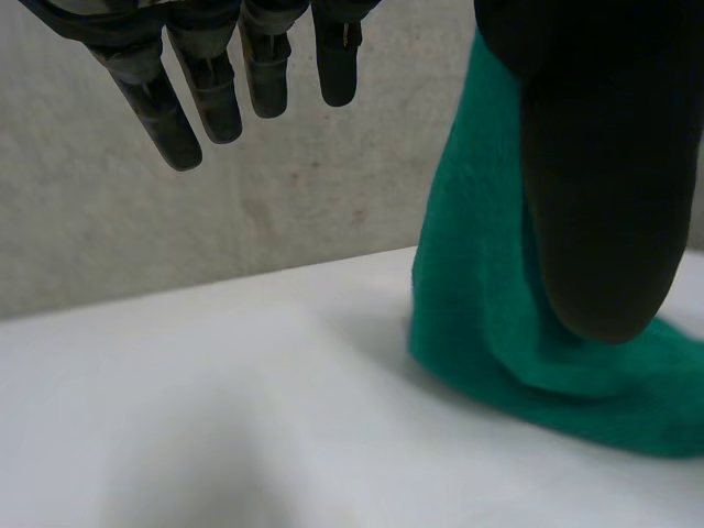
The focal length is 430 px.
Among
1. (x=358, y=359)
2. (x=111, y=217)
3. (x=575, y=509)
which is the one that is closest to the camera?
(x=575, y=509)

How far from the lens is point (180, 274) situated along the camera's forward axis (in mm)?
667

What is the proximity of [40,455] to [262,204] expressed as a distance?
17.45 inches

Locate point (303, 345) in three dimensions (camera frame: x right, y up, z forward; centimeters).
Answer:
(-5.7, -8.9, 49.2)

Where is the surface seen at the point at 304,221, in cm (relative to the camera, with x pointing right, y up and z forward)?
(-8.3, 7.8, 73.1)

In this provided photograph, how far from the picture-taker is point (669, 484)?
28.2 cm

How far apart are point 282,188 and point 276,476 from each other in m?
0.482

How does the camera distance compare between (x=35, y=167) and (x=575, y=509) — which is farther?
(x=35, y=167)

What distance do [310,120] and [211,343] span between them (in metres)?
0.389

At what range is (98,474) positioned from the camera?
0.326 m

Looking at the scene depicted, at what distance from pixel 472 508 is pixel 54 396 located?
1.312ft

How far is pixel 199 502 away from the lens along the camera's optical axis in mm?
297

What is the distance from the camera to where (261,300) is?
616 millimetres

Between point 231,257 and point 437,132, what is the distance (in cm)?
43.5

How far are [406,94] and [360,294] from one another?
0.375 meters

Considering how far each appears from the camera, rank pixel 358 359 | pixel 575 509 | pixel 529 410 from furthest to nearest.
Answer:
pixel 358 359 > pixel 529 410 > pixel 575 509

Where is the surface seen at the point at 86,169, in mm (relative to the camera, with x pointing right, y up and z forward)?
(-362, 133, 581)

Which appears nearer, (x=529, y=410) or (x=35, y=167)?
(x=529, y=410)

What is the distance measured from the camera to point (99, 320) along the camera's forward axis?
0.573 m

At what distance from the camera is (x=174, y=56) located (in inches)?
23.33

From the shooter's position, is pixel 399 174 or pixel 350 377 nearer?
pixel 350 377

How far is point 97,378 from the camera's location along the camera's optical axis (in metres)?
0.448

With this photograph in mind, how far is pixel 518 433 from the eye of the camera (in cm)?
33.7
